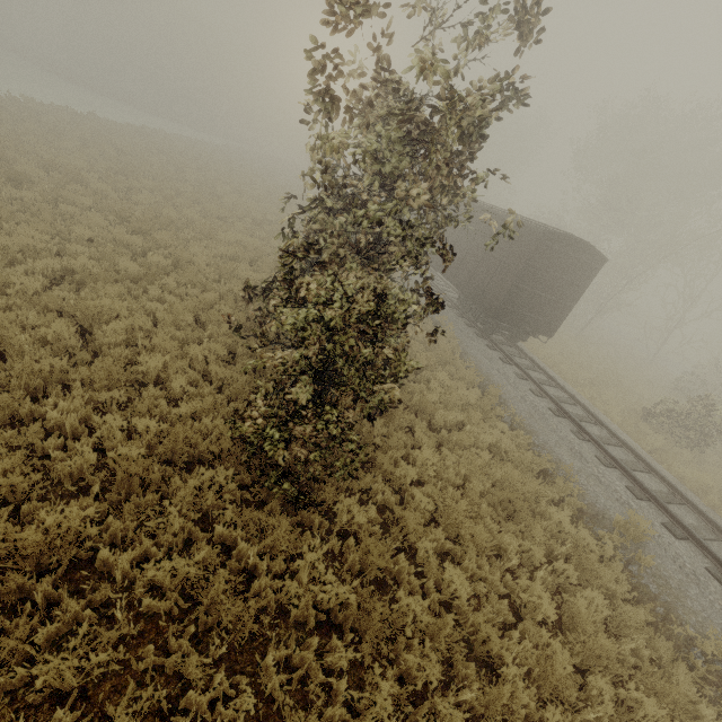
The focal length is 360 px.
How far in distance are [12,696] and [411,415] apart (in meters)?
7.07

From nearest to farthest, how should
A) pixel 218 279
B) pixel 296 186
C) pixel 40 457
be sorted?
pixel 40 457, pixel 218 279, pixel 296 186

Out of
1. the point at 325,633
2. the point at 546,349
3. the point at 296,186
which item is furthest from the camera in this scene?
the point at 296,186

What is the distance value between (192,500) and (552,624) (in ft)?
18.9

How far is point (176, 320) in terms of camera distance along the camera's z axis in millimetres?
8586

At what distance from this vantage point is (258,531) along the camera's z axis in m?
5.13

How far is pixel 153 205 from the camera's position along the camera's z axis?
592 inches

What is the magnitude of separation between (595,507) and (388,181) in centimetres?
844

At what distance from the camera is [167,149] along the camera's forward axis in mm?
28281

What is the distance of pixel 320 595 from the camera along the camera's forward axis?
4258mm

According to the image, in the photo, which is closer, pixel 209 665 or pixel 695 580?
pixel 209 665

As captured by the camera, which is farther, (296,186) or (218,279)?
(296,186)

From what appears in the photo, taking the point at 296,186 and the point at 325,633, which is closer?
the point at 325,633

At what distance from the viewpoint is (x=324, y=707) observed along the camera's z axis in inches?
154

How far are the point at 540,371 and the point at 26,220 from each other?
1785 cm

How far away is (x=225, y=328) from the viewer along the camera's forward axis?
349 inches

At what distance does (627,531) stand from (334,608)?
6885 millimetres

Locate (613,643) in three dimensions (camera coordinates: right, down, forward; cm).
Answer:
(388, 435, 556)

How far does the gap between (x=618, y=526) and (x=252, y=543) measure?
783cm

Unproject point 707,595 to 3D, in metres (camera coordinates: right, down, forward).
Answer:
(6.79, 4.58, 7.07)

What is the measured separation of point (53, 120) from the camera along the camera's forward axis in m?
21.3

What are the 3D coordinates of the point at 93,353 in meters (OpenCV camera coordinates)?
(-5.20, -0.14, 7.01)

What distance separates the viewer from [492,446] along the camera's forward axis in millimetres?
9484
